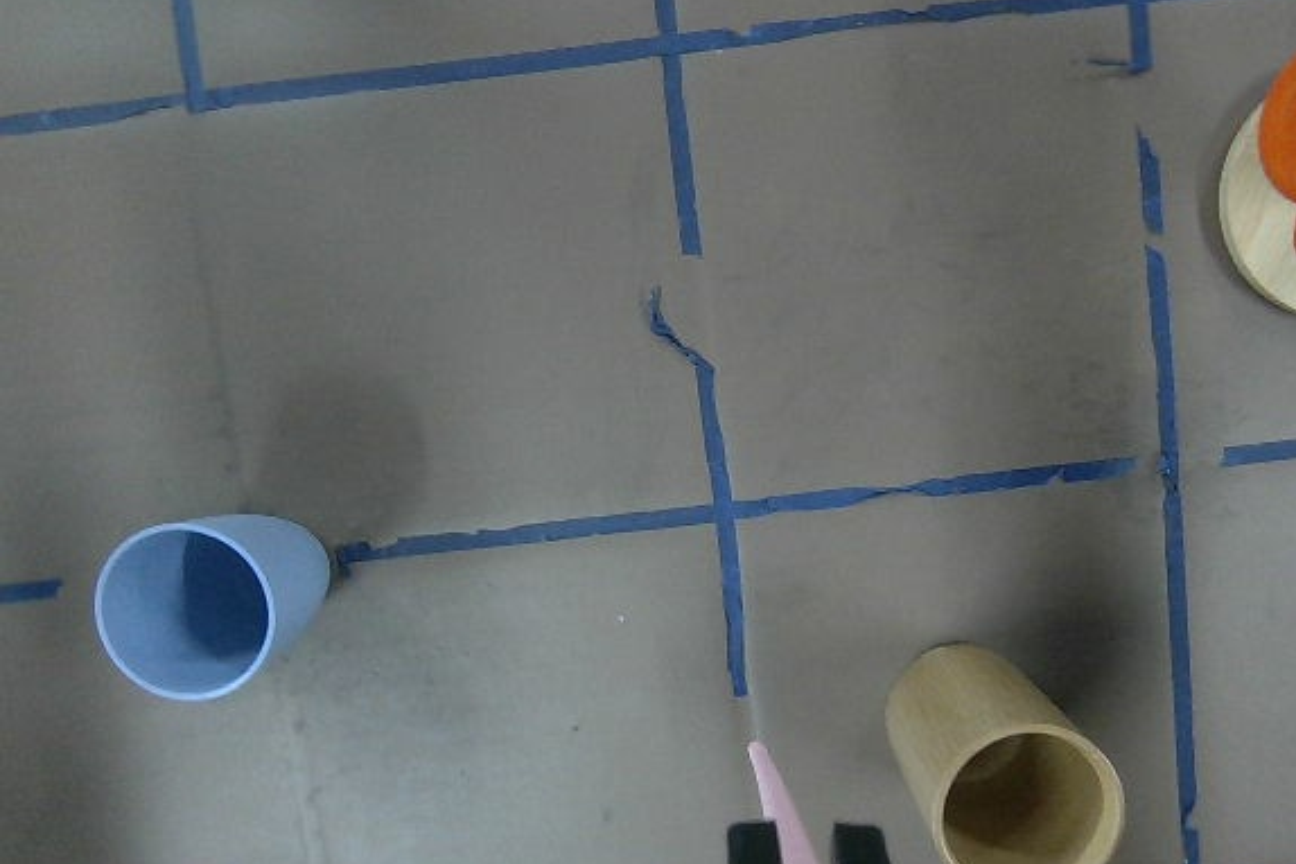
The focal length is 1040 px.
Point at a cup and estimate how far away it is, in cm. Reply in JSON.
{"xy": [204, 598], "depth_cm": 52.9}
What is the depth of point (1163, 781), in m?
0.57
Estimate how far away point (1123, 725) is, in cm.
56.9
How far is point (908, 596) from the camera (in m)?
0.56
